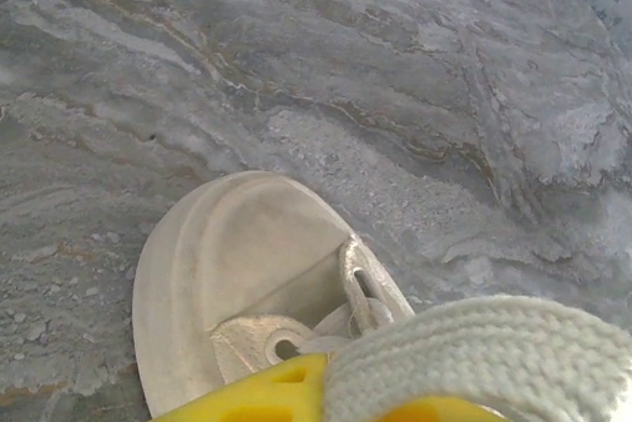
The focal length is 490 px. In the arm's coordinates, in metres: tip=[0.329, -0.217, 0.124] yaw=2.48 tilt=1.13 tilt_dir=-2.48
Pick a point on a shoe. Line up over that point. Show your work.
Shoe: at (254, 277)
Spot straight below the gripper: (327, 382)
Gap right in the picture ≈ 0.004 m
Gap up in the picture ≈ 0.050 m
Picture right, in the arm's axes = (cos(yaw), sin(yaw)) = (cos(2.48), sin(2.48)) = (-0.789, 0.614)
Picture up, in the arm's axes = (-sin(yaw), cos(yaw)) = (-0.614, -0.789)
Move = gap right · picture right + gap up · picture up = 0.004 · (-0.789, 0.614) + 0.050 · (-0.614, -0.789) = (-0.034, -0.037) m
New position = tip + move = (0.329, -0.217) + (-0.034, -0.037) = (0.295, -0.254) m
Length of the move = √((-0.034)² + (-0.037)²) = 0.050 m
Already lined up (within 0.02 m)? 0.050 ≥ 0.02, so no
